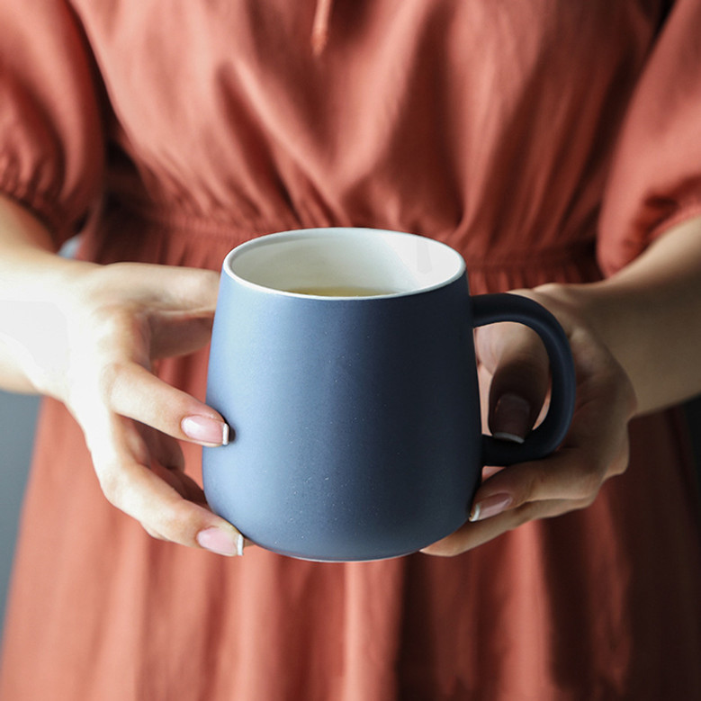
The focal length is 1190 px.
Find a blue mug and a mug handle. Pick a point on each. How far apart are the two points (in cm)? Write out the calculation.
Blue mug: at (359, 393), depth ≈ 36.0 cm
Mug handle: at (558, 375), depth ≈ 39.5 cm
Offset in the image plane ≈ 6.7 cm
Depth offset = 39.5 - 36.0 = 3.5 cm
Distance = sqrt(offset in the image plane^2 + depth offset^2) = sqrt(6.7^2 + 3.5^2) = 7.6 cm
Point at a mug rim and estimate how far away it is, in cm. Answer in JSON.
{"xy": [337, 232], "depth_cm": 41.5}
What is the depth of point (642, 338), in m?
0.49
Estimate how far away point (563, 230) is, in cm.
56.5
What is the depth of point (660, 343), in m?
0.50
